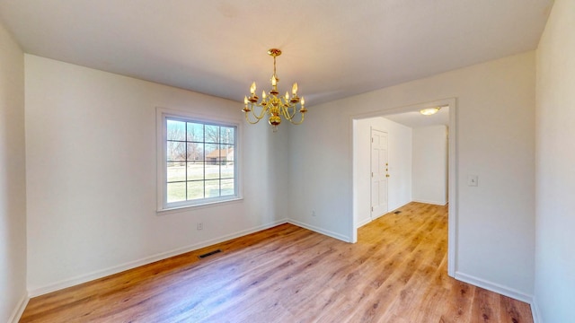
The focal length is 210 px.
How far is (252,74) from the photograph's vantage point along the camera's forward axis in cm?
254

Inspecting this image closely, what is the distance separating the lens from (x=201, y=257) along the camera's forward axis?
2.92m

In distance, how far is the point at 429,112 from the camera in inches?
146

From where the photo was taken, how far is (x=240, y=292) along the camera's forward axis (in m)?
2.16

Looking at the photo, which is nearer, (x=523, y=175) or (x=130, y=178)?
(x=523, y=175)

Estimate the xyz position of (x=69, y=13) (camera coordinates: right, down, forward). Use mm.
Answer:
(-1555, -1061, 1492)

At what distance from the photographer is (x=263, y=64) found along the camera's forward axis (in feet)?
7.45

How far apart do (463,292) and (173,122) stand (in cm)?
409

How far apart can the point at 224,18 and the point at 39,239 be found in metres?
2.83

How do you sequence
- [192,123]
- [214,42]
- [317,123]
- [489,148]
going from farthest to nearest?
[317,123], [192,123], [489,148], [214,42]

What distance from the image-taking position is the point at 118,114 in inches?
101

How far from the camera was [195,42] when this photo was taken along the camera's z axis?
1.86 metres

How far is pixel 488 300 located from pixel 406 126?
5074 mm

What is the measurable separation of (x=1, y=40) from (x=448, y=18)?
338cm

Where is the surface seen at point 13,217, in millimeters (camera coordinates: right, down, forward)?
(-2373, 487, 1813)

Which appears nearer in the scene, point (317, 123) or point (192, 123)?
point (192, 123)

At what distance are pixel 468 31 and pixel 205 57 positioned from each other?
235 cm

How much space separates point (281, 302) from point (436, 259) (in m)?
2.21

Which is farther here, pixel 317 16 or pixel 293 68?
pixel 293 68

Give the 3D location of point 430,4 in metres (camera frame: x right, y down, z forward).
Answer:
(0.96, -1.06, 1.40)

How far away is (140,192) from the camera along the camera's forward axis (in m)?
2.73

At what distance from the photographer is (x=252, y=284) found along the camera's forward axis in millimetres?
2303

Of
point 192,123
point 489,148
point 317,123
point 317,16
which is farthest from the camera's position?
point 317,123
